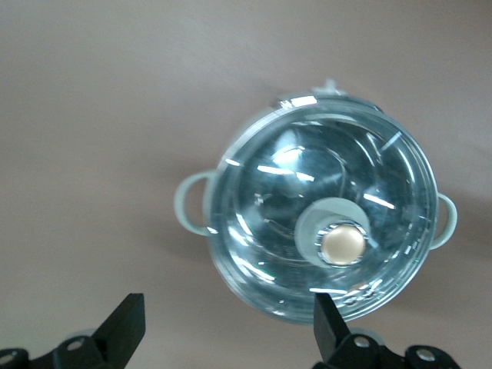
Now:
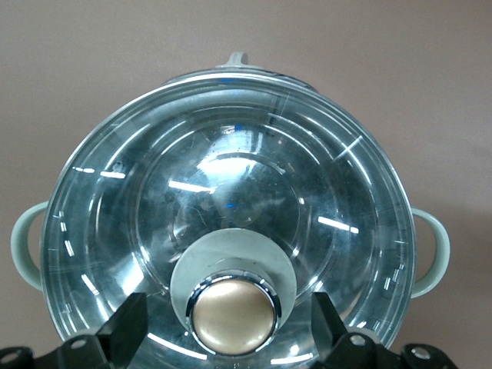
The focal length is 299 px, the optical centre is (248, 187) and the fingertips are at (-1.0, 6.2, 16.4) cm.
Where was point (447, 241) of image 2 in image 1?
[456, 215]
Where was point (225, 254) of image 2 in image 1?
[332, 212]
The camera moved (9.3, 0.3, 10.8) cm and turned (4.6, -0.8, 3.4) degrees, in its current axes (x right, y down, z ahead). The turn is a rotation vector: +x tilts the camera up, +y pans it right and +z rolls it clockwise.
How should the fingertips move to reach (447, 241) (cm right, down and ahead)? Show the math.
In image 1: (456, 215)
Lens distortion: small
Corrected for the turn = (456, 215) rotated by (-4.6, 0.8, -3.4) degrees = (466, 227)
Shift in x = 466 − 447 = 19 px
Pixels from centre = 466 − 248 = 218 px
Depth = (focal length × move right − pixels from centre × move ahead) / shift = (299 × 9.3 − 218 × 10.8) / 19 = (2780.7 − 2354.4) / 19 = 426.3 / 19 = 22.4 cm
Right of the camera ≈ 15.2 cm
Down from the camera ≈ 4.1 cm
Offset = (right, down, depth) − fingertips = (15.2, 4.1, 22.4) − (-1.0, 6.2, 16.4) = (16.2, -2.1, 6.0) cm
Is that point where the fingertips would close? no
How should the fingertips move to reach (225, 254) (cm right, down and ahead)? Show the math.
In image 1: (332, 212)
Lens distortion: small
Corrected for the turn = (332, 212) rotated by (-4.6, 0.8, -3.4) degrees = (339, 231)
Shift in x = 339 − 225 = 114 px
Pixels from centre = 339 − 248 = 91 px
Depth = (focal length × move right − pixels from centre × move ahead) / shift = (299 × 9.3 − 91 × 10.8) / 114 = (2780.7 − 982.8) / 114 = 1797.9 / 114 = 15.8 cm
Right of the camera = (x − centre x) × depth / focal length = (225 − 248) × 15.8 / 299 = -1.2 cm
Down from the camera = (y − centre y) × depth / focal length = (254 − 187) × 15.8 / 299 = 3.5 cm
Offset = (right, down, depth) − fingertips = (-1.2, 3.5, 15.8) − (-1.0, 6.2, 16.4) = (-0.2, -2.7, -0.6) cm
Is that point where the fingertips would close? no
